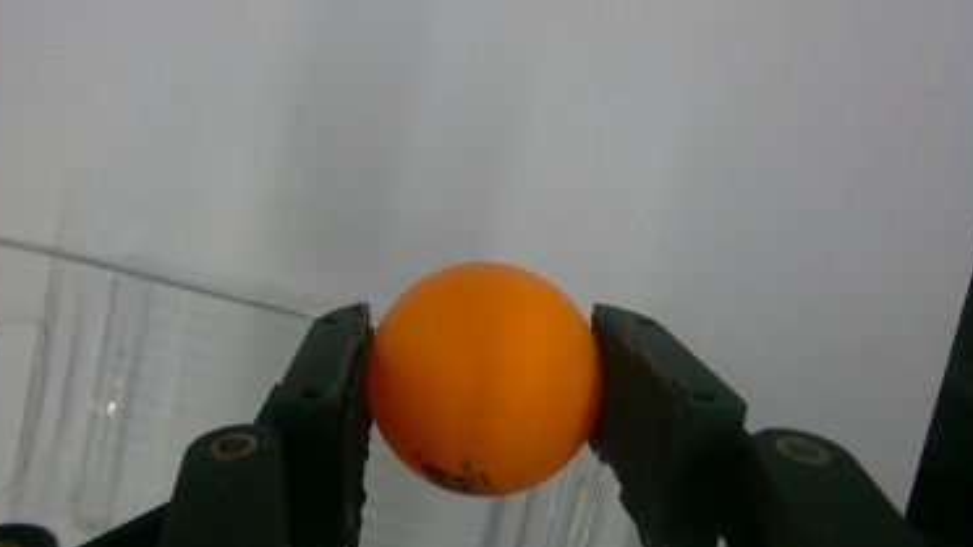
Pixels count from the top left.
I'm about to grab the orange ball. How wide is it in cm?
About 3.4 centimeters across.
Please tell me whether the orange ball or the box is farther from the camera.
My answer is the box.
how far between the box at pixel (74, 393) and the orange ball at pixel (482, 378)
I need it in cm.
Estimated: 32.4 centimeters.
